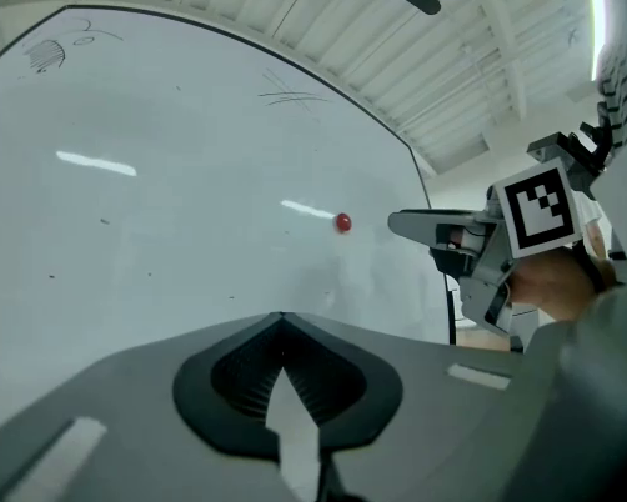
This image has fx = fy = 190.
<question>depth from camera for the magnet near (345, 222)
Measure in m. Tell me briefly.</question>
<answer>It's 0.292 m away.</answer>
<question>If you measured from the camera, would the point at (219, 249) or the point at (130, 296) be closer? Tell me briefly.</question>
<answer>That would be the point at (130, 296).</answer>
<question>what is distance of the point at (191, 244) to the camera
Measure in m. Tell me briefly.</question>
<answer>About 0.158 m.</answer>
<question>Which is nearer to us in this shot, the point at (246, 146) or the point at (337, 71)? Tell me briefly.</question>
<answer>The point at (246, 146) is the nearer one.</answer>
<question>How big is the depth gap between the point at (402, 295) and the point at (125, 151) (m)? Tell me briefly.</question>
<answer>By about 0.262 m.</answer>
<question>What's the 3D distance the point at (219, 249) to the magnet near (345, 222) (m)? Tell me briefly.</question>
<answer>Roughly 0.191 m.</answer>
